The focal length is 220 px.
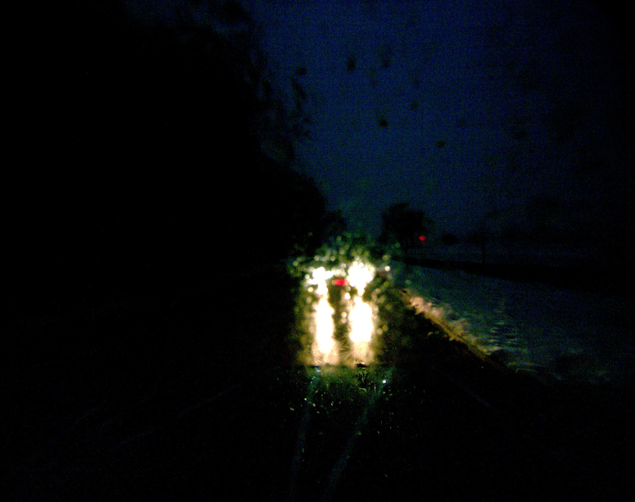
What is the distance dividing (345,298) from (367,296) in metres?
0.79

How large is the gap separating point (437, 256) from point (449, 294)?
23632mm

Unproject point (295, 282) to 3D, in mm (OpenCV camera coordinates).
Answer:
(-1202, 1494, 11567)

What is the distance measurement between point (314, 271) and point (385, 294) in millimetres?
8880

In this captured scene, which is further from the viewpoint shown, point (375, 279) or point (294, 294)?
point (375, 279)

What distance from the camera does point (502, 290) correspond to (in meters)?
6.60

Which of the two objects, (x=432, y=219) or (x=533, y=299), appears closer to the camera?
(x=533, y=299)

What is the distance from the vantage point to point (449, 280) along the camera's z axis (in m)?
8.91

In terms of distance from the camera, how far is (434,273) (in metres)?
11.1

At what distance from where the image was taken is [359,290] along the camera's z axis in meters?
7.87

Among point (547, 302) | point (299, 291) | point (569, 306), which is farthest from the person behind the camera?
point (299, 291)

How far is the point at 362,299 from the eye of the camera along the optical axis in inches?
289

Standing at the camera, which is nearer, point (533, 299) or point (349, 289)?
point (533, 299)

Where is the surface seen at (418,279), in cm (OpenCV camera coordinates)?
(424, 110, 949)

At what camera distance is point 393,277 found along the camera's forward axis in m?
10.8

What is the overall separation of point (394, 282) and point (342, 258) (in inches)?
122

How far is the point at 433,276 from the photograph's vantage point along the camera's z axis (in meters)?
10.0

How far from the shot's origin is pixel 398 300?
694cm

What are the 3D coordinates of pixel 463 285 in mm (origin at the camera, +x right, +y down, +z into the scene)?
(4946, 1109, 7639)

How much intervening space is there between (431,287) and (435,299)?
5.39 ft

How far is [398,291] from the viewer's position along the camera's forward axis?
7.92m

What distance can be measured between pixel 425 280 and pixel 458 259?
1778 centimetres

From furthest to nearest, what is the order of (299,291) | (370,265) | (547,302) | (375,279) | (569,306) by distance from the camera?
(370,265) → (375,279) → (299,291) → (547,302) → (569,306)
